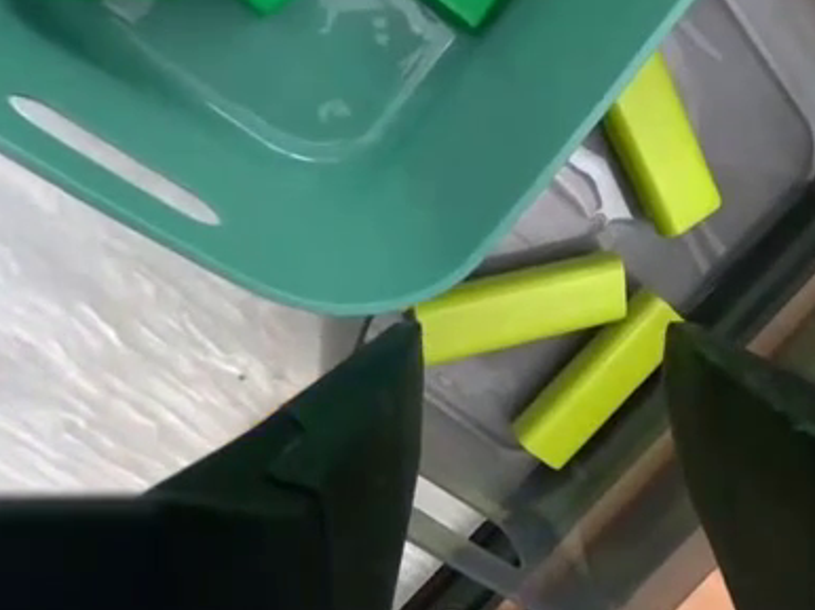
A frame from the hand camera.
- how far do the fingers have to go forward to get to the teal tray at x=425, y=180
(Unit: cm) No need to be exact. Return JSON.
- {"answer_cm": 9}
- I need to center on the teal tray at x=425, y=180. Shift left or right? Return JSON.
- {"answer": "left"}
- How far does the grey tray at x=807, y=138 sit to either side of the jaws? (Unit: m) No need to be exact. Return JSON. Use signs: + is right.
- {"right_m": 0.12}
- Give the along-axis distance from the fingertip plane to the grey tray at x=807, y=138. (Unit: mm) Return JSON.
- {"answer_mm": 176}
